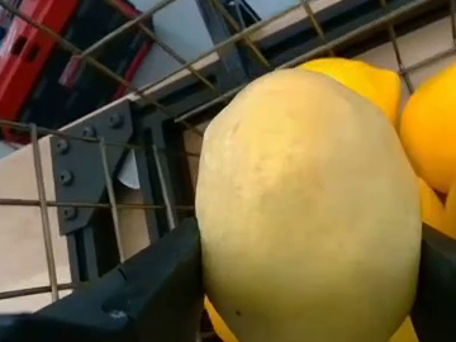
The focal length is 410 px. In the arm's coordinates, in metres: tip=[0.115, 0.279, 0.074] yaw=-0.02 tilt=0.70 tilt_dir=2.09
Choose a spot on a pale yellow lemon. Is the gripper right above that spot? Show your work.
Pale yellow lemon: pixel (309, 219)
Spot straight below the gripper: (306, 237)
Gap right in the image: about 0.011 m
Gap up in the image: about 0.002 m
Image right, in the arm's axes = (cos(yaw), sin(yaw)) = (cos(-0.02), sin(-0.02)) = (1.000, -0.020)
Image up, in the arm's axes = (-sin(yaw), cos(yaw)) = (0.020, 1.000)
Move = gap right * image right + gap up * image up = 0.011 * (1.000, -0.020) + 0.002 * (0.020, 1.000) = (0.011, 0.002) m
Goal = tip + move = (0.115, 0.279) + (0.011, 0.002) = (0.126, 0.281) m
Length of the move = sqrt(0.011^2 + 0.002^2) = 0.011 m
Lined up (within 0.02 m)? 0.011 < 0.02, so yes
